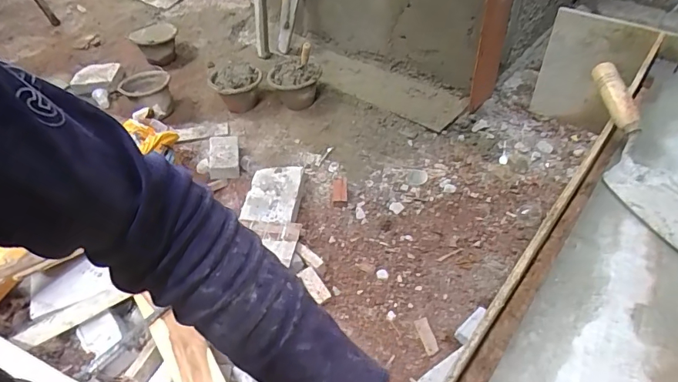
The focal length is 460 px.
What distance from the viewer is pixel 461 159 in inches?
73.32

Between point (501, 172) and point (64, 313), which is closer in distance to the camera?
point (64, 313)

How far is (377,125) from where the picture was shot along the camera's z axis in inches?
79.81

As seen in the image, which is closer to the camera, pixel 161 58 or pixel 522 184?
pixel 522 184

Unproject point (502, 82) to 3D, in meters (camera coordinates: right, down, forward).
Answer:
(0.747, -0.494, 2.117)

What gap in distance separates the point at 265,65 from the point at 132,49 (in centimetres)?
80.9

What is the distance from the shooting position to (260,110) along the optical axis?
7.216 ft

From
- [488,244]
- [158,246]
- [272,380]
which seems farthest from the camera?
[488,244]

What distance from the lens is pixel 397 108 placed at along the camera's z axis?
2.019m

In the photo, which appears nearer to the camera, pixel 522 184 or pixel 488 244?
pixel 488 244

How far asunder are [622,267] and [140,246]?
505 mm

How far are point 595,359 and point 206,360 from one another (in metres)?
1.065

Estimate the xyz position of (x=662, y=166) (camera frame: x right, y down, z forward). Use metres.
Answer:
(0.438, -0.033, 0.627)

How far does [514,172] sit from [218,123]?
4.172ft

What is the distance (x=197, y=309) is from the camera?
340mm

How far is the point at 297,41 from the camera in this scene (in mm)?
2384

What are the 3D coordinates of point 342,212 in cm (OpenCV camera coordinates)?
(1.3, 8.2, 174.0)

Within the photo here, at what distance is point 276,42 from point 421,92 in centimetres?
87.8

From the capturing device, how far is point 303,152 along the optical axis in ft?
6.364

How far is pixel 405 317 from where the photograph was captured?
4.729ft

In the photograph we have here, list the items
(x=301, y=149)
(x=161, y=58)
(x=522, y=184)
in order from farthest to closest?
(x=161, y=58) > (x=301, y=149) > (x=522, y=184)

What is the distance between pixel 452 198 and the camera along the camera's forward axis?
1.728m

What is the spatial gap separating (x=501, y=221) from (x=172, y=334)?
113.9cm
